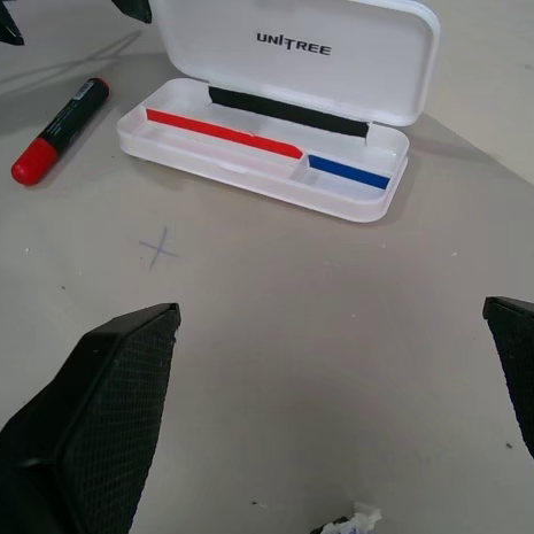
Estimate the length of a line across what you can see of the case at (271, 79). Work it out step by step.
Actual size ~ 18.4 cm
Edge pixels: (167, 49), (414, 120)
Apparent size = sqrt((414 - 167)**2 + (120 - 49)**2) = 257 px
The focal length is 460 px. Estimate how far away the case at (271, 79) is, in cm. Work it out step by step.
Depth = focal length * actual size / apparent size = 460 * 18.4 / 257 = 32.9 cm
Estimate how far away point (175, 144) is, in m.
0.311
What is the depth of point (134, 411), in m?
0.075
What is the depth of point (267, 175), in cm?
27.7
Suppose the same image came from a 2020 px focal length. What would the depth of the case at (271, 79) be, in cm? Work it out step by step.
Depth = focal length * actual size / apparent size = 2020 * 18.4 / 257 = 144.6 cm
